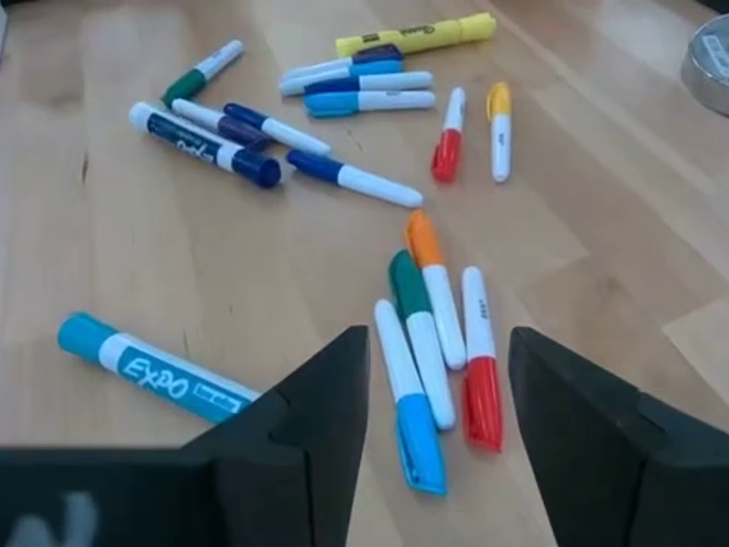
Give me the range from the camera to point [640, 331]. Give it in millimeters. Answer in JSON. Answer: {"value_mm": 214}
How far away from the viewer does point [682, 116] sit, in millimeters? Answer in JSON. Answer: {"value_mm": 300}
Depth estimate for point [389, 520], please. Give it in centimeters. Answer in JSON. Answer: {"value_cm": 18.0}
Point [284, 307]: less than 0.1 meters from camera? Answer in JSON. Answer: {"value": false}
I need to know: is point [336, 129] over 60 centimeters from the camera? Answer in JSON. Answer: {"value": false}
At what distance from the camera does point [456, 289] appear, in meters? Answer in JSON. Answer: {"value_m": 0.239}
